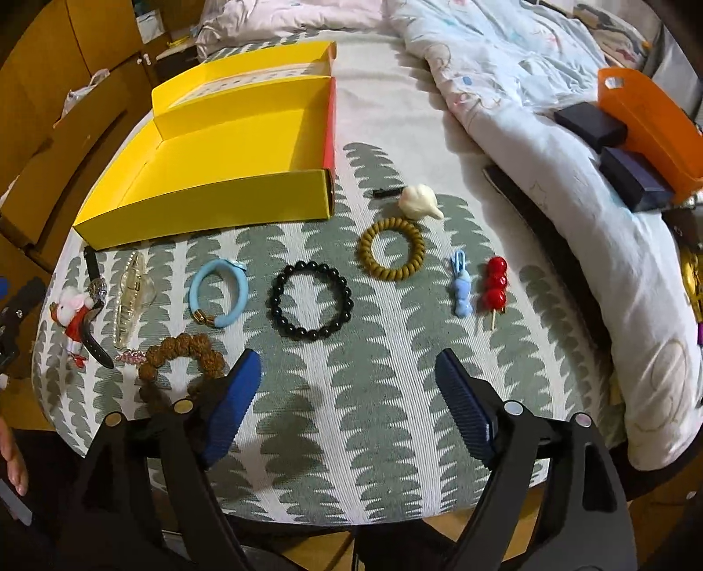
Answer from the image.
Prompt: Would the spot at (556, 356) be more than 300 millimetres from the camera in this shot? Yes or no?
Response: no

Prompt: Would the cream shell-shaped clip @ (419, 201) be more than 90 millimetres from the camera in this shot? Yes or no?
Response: yes

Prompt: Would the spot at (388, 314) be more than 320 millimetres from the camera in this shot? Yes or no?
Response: no

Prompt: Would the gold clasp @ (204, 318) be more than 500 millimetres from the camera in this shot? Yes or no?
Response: no

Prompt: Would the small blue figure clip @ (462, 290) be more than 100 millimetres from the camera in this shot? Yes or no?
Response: yes

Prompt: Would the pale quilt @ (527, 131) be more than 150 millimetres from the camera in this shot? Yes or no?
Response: yes

